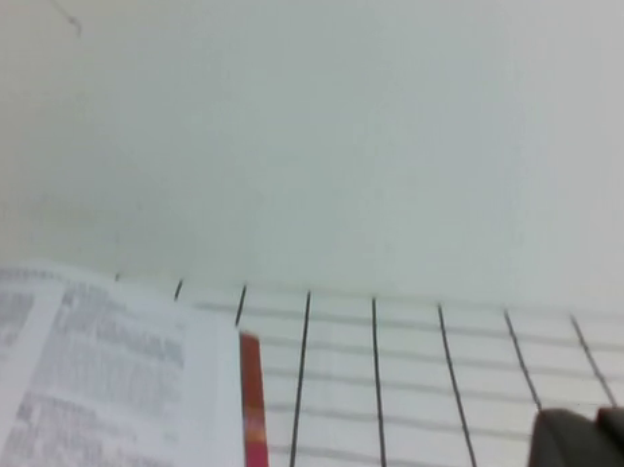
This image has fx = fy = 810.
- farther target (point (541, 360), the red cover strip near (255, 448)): point (541, 360)
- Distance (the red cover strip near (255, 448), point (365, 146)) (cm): 24.1
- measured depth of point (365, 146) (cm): 58.3
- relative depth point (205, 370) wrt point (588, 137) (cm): -9.0
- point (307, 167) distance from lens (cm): 59.1
